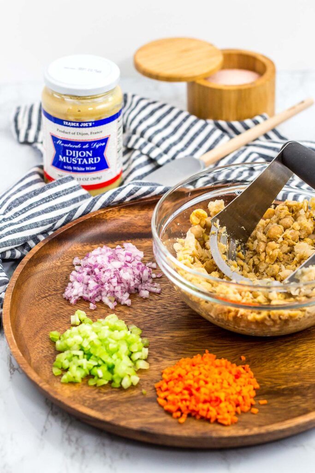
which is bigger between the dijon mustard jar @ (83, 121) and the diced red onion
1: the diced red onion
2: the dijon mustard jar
2
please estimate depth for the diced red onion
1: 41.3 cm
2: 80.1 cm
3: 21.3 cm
2
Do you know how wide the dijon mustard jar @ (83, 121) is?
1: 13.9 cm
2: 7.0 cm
2
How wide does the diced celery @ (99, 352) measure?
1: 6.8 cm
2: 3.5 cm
1
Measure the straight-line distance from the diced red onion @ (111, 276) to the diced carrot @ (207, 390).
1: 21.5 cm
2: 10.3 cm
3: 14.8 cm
3
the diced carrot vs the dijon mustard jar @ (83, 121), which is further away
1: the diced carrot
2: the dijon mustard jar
2
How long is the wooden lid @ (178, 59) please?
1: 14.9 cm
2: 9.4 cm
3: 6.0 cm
2
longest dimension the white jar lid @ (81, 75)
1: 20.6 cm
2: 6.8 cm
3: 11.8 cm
2
